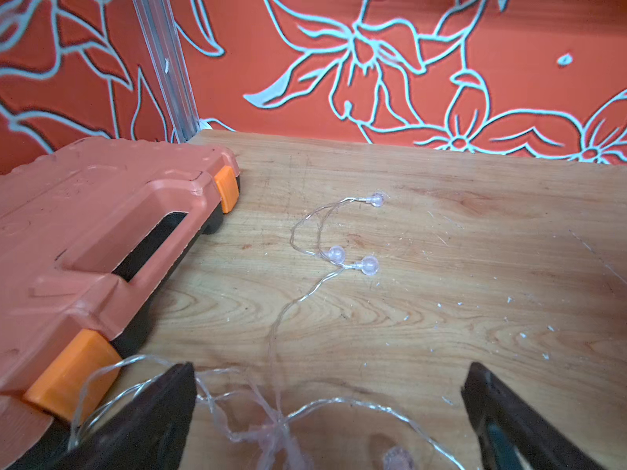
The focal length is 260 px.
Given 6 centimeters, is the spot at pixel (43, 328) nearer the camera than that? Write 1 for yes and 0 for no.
0
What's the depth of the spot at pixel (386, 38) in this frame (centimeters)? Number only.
39.1
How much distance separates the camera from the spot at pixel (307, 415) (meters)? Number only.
0.166
